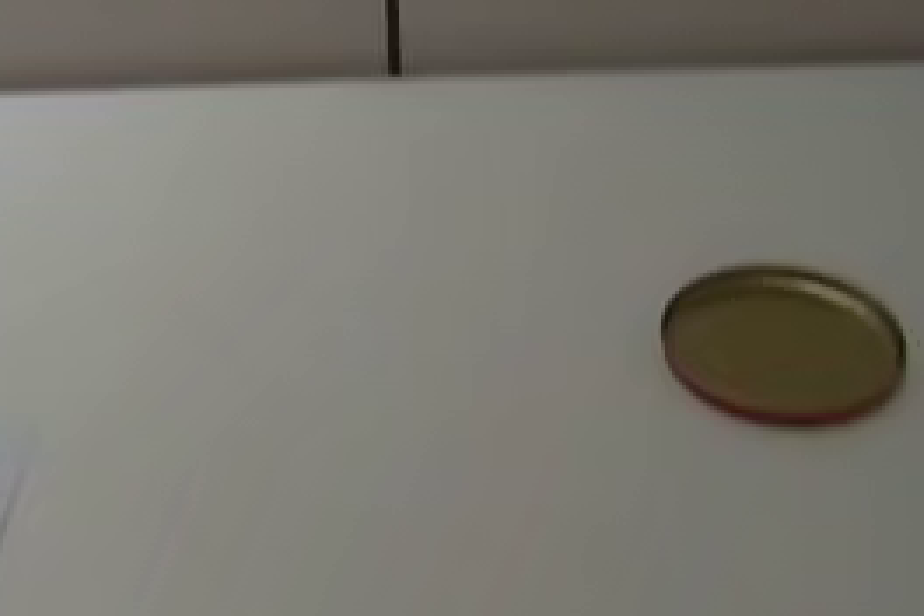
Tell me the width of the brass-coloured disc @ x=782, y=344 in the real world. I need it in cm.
7.0
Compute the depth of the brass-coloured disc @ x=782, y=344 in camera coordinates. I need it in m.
0.400
